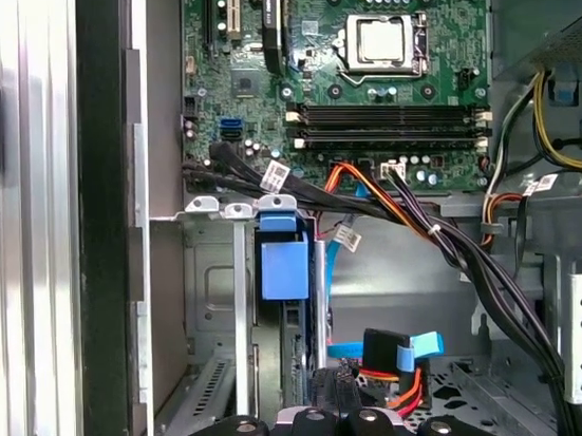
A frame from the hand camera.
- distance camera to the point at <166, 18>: 300 mm.
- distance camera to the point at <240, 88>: 334 mm.
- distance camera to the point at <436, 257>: 352 mm.
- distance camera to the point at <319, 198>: 267 mm.
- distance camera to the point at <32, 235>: 349 mm.
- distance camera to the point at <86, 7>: 176 mm.
